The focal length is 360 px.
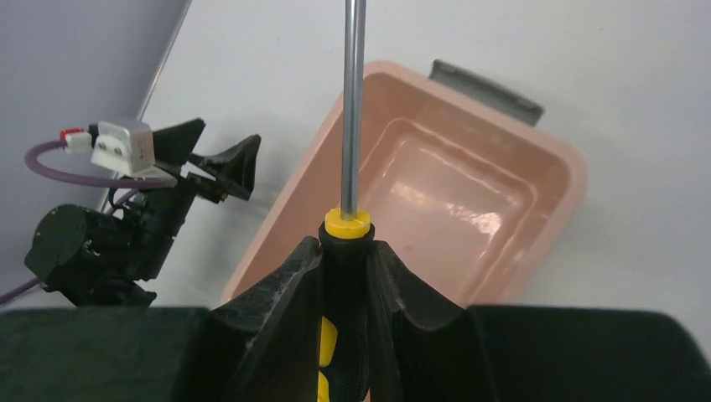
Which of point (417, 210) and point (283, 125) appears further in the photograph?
point (283, 125)

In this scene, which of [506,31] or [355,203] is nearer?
[355,203]

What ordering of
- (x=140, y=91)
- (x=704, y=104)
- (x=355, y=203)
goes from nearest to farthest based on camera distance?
(x=355, y=203), (x=704, y=104), (x=140, y=91)

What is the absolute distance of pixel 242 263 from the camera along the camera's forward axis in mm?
349

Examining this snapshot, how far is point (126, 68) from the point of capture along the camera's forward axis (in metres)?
0.602

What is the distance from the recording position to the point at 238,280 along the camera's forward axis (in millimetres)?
345

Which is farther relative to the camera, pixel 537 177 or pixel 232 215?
pixel 232 215

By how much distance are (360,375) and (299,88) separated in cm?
45.4

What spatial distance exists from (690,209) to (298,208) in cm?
38.9

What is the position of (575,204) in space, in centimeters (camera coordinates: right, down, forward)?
(16.4, 0.4, 26.3)

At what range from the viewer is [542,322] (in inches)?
1.30

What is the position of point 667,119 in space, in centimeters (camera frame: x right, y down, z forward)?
(32.6, -8.3, 37.0)

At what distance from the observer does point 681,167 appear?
0.361 meters

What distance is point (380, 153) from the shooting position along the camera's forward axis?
1.434 feet

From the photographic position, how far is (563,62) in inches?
16.07

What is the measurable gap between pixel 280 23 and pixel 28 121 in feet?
1.278

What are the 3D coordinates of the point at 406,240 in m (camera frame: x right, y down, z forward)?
(0.064, 0.049, 0.433)

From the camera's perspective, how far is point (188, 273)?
0.536 meters

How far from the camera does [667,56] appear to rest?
376 mm

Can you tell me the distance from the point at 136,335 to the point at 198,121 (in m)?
0.480

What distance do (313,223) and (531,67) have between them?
0.311 metres

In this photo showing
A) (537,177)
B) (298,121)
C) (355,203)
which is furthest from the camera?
(298,121)

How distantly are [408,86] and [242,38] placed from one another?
1.174 ft
